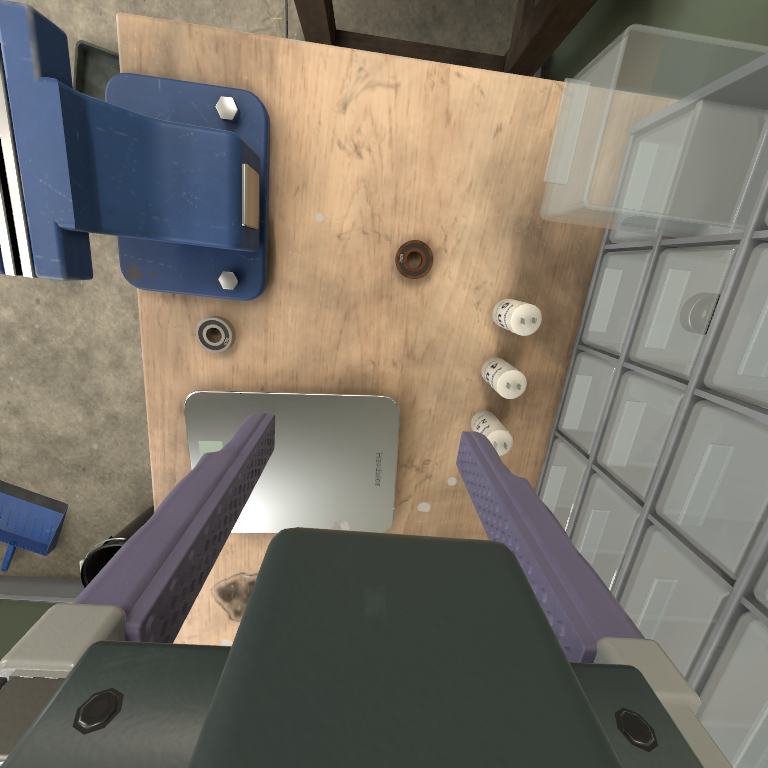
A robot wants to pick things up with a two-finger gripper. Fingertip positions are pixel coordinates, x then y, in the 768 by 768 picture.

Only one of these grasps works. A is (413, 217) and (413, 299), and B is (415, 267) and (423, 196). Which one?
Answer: A

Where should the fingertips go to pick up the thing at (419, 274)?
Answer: [[409, 228], [416, 289]]

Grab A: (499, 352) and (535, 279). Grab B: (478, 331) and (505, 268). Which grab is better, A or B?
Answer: A

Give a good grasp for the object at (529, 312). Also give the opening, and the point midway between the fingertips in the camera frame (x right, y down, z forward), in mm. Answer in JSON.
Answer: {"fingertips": [[505, 341], [527, 290]], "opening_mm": 50, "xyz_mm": [123, -63, 352]}

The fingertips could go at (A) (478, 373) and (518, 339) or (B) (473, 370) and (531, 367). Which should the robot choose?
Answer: B

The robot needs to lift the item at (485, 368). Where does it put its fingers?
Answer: [[485, 396], [520, 357]]

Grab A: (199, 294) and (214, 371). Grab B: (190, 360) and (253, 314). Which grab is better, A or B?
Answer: B

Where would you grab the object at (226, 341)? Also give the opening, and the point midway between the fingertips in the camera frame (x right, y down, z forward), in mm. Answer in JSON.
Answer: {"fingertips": [[203, 306], [232, 358]], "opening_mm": 56, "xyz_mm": [-164, -50, 374]}

